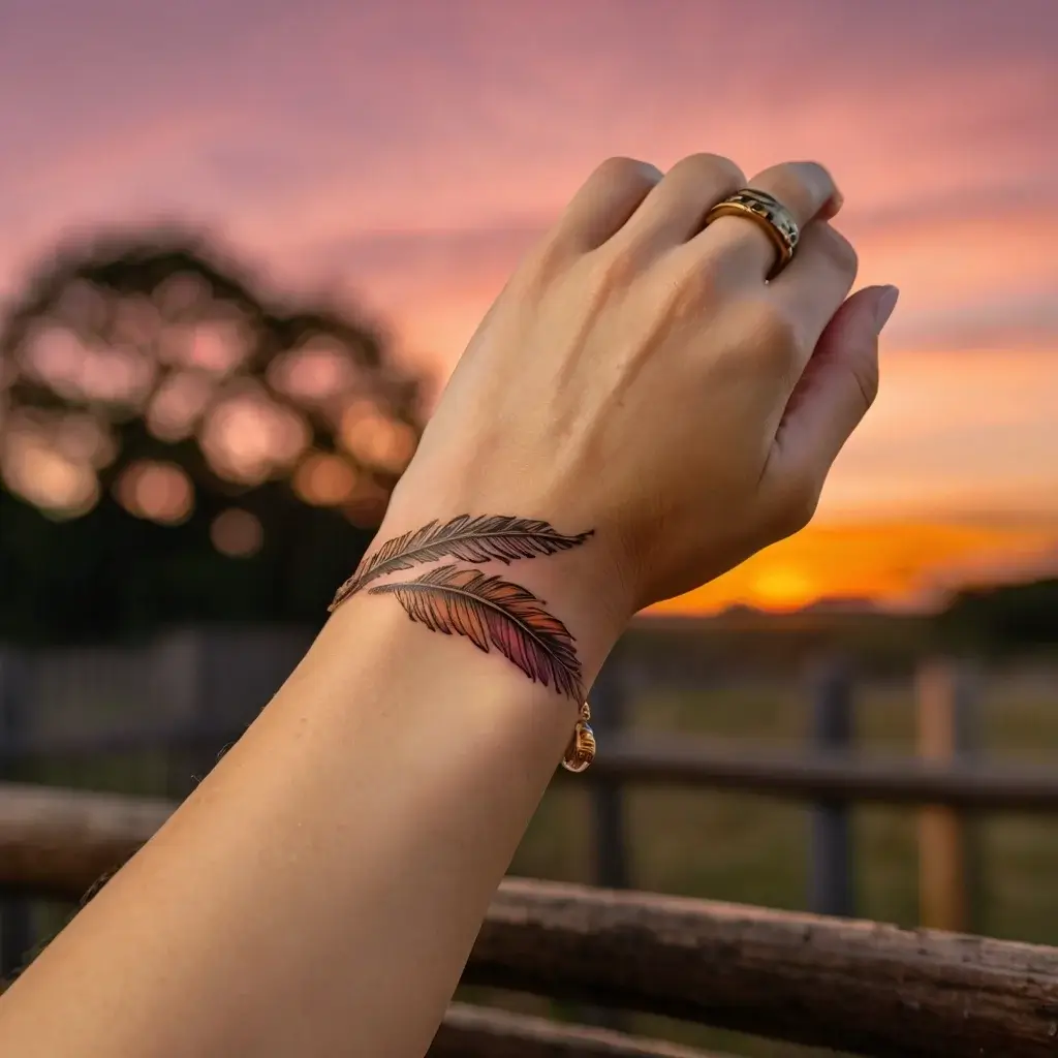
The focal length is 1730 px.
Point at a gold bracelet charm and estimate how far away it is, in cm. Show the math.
Location: (580, 743)
Endpoints: (574, 770), (587, 704)
Apparent span = √((587 - 574)² + (770 - 704)²) = 67 px
True span ≈ 1.5 cm
Depth = focal length × true span / apparent span = 1730 × 1.5 / 67 = 38.7 cm
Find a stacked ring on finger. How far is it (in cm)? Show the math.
Location: (764, 219)
Endpoints: (729, 195), (796, 247)
Apparent span = √((796 - 729)² + (247 - 195)²) = 85 px
True span ≈ 1.9 cm
Depth = focal length × true span / apparent span = 1730 × 1.9 / 85 = 38.7 cm
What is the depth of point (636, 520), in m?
0.370
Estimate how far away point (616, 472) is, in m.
0.370
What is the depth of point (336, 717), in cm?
33.6
